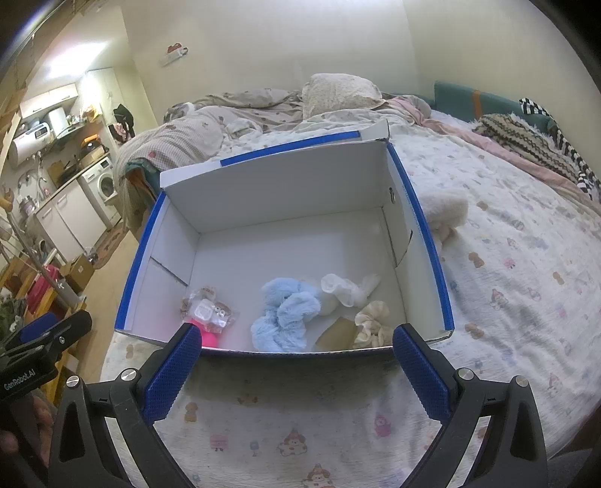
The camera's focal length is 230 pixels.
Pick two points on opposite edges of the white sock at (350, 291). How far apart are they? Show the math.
Real span ≈ 3.2 cm
Endpoints: (350, 280), (350, 307)
Span in the image = 307 − 280 = 27 px
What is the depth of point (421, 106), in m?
0.850
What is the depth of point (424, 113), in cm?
86.1
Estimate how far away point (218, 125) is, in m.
0.960
